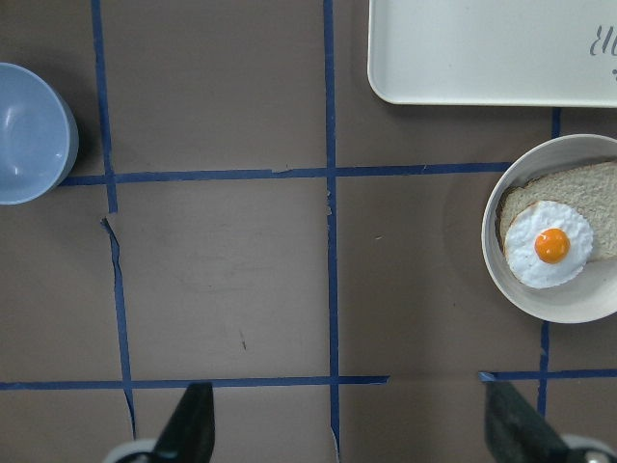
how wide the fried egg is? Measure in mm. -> 88 mm
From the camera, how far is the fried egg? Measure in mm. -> 457 mm
